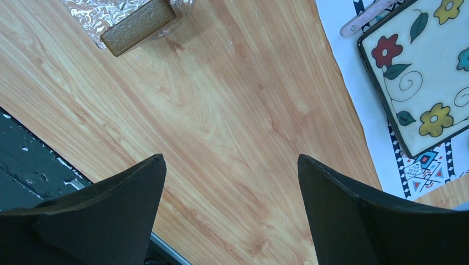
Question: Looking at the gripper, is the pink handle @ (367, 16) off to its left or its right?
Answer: Should be right.

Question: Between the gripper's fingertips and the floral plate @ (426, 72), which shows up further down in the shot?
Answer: In the shot, the gripper's fingertips appear further down.

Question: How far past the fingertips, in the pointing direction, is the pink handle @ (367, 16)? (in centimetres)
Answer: Approximately 18.9 centimetres.

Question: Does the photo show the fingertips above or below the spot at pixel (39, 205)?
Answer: In the photo, the fingertips are above the spot at pixel (39, 205).

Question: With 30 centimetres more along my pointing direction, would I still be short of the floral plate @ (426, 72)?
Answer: no

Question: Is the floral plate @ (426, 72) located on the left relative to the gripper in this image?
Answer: no

